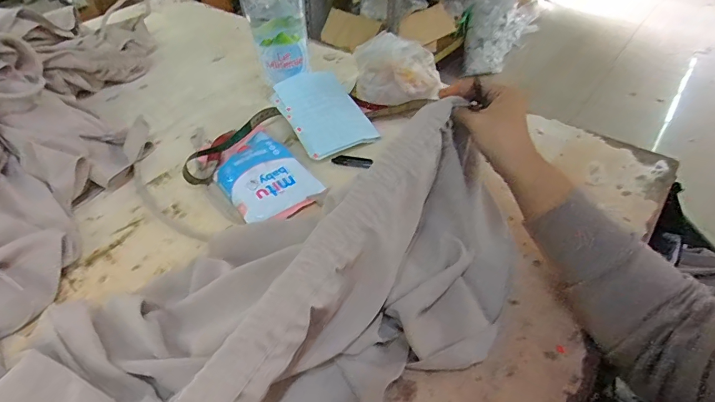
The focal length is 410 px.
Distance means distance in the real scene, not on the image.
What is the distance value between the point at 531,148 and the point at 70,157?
53.9 cm

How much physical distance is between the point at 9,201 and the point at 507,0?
2.276 m

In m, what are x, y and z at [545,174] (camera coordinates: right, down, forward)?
(0.182, -0.026, 0.403)

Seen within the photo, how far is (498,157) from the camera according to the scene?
42.1cm

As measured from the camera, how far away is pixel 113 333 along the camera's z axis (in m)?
0.366

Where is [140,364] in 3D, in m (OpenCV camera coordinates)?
(-0.186, 0.140, 0.353)

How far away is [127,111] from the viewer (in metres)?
0.687

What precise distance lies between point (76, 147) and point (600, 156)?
2.291 ft

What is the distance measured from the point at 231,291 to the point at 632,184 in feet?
1.633

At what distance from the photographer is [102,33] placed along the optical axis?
761 mm

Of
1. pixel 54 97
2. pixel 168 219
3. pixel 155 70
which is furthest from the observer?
pixel 155 70

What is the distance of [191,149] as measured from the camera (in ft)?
2.018

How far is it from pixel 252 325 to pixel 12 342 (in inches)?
10.98

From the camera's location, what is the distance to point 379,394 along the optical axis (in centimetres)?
35.2

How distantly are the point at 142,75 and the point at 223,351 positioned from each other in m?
0.669

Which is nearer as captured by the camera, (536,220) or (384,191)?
(384,191)

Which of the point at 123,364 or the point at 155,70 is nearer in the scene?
the point at 123,364

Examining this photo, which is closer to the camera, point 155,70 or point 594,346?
point 594,346

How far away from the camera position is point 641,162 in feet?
1.819

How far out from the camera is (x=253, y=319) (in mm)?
287

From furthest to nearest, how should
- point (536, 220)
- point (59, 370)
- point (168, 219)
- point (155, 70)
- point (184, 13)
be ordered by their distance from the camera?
point (184, 13), point (155, 70), point (168, 219), point (536, 220), point (59, 370)

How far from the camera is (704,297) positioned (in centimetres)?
33.8

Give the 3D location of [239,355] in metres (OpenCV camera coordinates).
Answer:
(-0.079, 0.103, 0.276)
